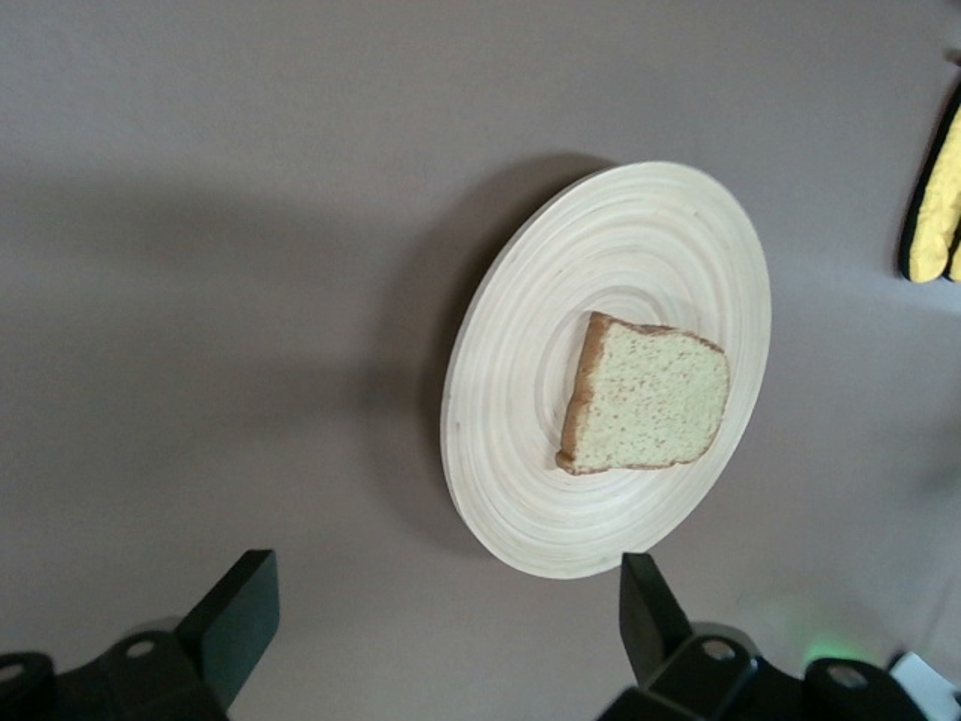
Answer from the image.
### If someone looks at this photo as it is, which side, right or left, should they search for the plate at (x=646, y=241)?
right

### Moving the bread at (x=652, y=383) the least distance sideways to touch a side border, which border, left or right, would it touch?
right

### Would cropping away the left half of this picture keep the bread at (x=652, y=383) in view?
yes

